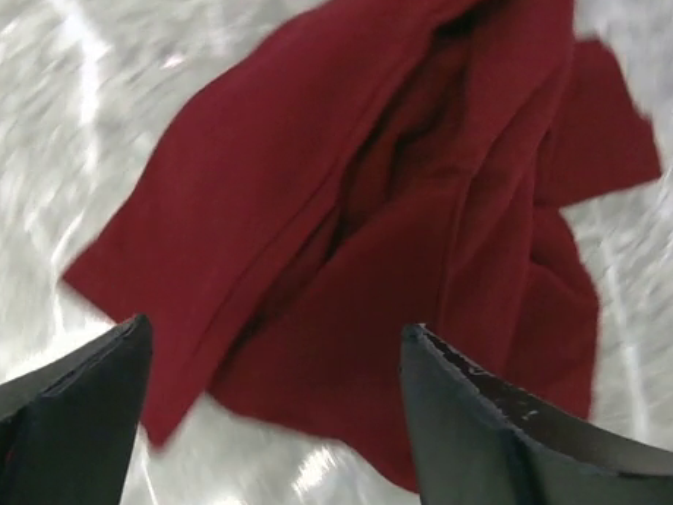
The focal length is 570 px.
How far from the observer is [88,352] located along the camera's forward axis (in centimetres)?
11.3

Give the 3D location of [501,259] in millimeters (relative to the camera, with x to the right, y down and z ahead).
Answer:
(63, 3, 226)

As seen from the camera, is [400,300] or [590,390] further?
[590,390]

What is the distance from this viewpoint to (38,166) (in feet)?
0.942

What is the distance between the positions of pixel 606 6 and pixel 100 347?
32.3 centimetres

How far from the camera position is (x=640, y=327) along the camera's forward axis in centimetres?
31.3

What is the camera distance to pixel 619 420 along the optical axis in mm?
309

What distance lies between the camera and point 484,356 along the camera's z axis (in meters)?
0.220

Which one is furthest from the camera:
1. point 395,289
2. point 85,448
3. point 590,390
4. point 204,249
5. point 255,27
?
point 255,27

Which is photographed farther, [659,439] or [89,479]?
[659,439]

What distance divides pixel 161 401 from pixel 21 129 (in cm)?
16.8

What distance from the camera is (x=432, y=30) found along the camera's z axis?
0.597 feet

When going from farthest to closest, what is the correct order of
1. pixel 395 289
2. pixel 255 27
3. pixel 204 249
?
pixel 255 27, pixel 204 249, pixel 395 289

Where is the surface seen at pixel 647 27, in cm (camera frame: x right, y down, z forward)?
(16.8, -12.2, 32.5)

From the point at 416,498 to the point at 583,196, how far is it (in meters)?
0.179

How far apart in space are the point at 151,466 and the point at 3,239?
0.139m

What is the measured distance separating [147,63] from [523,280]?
0.705ft

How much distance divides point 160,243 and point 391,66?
13.7 cm

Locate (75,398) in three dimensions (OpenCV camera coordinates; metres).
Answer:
(-0.046, 0.026, 0.096)

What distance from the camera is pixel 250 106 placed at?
0.737 feet

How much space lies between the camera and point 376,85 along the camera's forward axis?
18.8cm

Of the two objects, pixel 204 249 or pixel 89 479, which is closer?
pixel 89 479

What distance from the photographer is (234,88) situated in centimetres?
24.3
